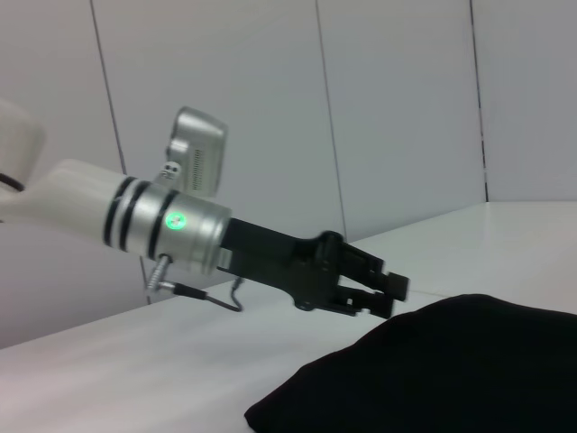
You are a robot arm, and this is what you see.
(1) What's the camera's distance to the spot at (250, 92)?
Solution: 0.921 metres.
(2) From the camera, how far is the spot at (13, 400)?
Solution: 0.503 metres.
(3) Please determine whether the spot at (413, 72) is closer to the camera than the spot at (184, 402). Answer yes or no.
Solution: No.
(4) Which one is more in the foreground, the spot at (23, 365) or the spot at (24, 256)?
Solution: The spot at (23, 365).
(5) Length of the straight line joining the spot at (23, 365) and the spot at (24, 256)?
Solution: 0.195 metres.
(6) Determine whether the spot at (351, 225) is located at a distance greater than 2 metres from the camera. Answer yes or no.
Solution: No.
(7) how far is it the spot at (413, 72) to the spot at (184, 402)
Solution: 0.875 metres.
